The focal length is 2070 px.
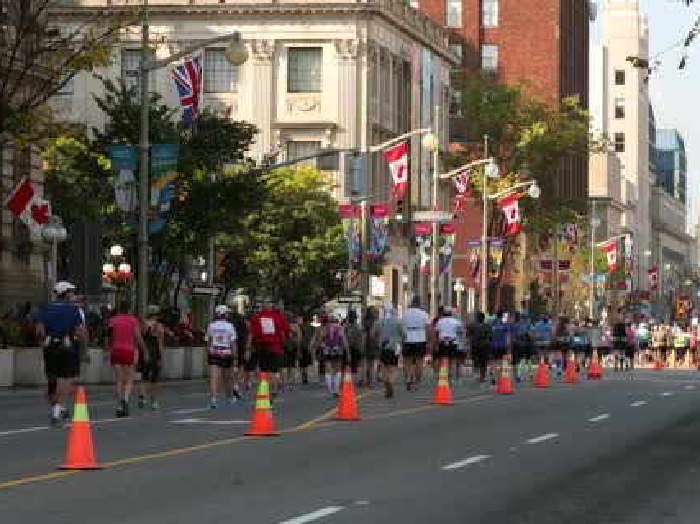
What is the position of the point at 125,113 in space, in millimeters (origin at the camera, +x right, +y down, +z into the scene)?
(-5795, -3829, 53661)

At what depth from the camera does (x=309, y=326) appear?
4816 centimetres

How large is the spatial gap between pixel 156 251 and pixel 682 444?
98.2 ft

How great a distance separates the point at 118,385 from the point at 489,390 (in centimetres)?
1510

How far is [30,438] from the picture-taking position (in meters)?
24.1

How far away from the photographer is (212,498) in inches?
648

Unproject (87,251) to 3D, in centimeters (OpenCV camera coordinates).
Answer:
(-522, -21, 4139)

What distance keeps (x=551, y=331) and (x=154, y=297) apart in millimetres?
11775

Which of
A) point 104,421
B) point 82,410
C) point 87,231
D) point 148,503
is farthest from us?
point 87,231

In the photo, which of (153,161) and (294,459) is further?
(153,161)

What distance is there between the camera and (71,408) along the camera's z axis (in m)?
32.1

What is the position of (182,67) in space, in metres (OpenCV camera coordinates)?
(-3.89, -4.52, 48.30)

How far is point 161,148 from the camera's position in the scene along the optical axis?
4606 centimetres

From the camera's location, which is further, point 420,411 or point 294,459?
point 420,411

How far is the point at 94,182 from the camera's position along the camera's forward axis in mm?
55468

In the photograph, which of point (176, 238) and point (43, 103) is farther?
point (176, 238)

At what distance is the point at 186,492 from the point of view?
55.8 feet

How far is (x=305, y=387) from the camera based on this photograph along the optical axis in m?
45.7

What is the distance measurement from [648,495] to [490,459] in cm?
396

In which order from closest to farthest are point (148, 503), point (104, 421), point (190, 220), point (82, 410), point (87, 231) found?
point (148, 503) < point (82, 410) < point (104, 421) < point (87, 231) < point (190, 220)

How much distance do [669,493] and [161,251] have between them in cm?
3593

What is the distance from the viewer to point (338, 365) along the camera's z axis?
39236mm

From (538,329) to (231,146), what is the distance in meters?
10.1
